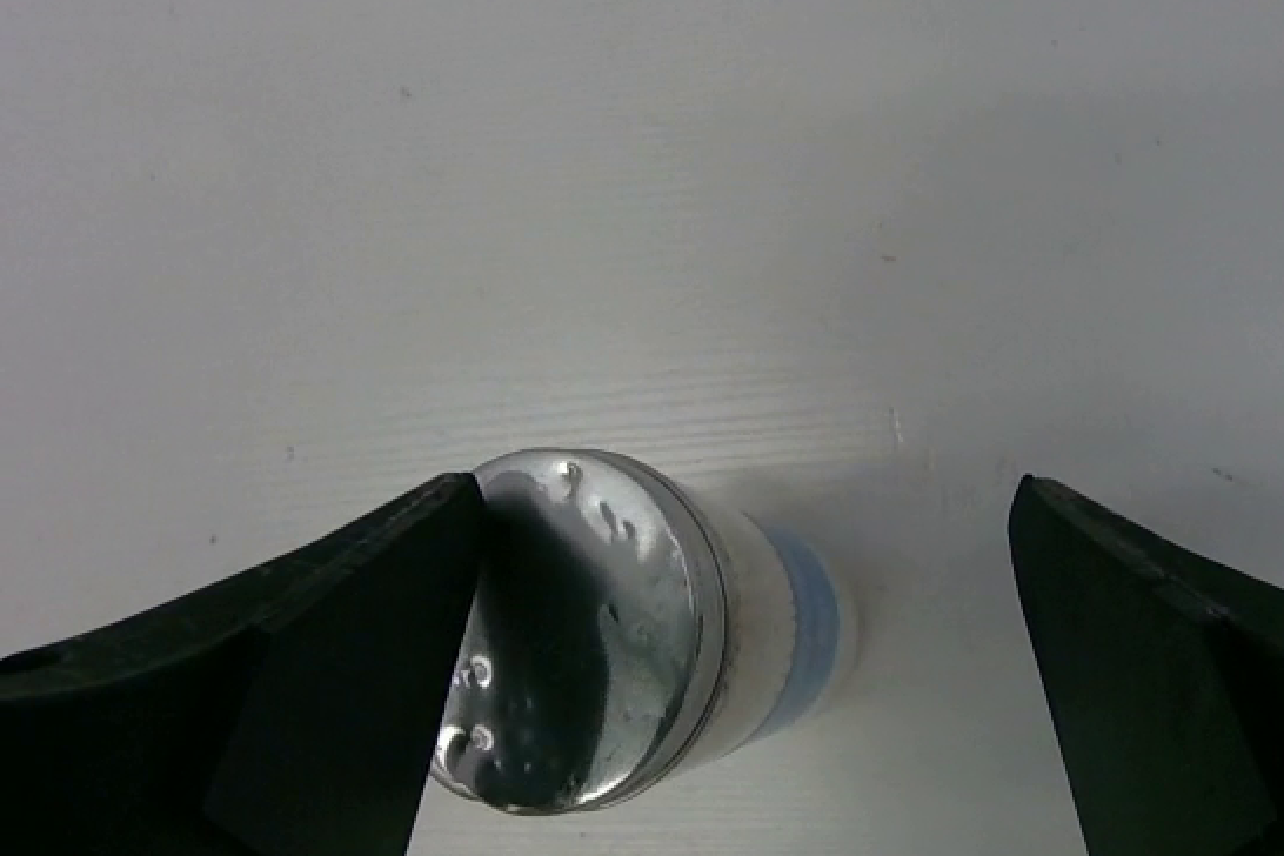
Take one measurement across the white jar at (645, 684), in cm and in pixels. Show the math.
True size ≈ 4.9 cm
Edges: (628, 798), (675, 484)
Apparent size = sqrt((675 - 628)^2 + (798 - 484)^2) = 317 px
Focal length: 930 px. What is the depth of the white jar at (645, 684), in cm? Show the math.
Depth = focal length * true size / apparent size = 930 * 4.9 / 317 = 14.4 cm
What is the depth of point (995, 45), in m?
0.301
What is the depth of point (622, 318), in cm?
30.4
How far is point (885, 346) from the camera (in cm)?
29.3
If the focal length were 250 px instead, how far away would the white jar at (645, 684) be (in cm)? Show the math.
Depth = focal length * true size / apparent size = 250 * 4.9 / 317 = 3.9 cm
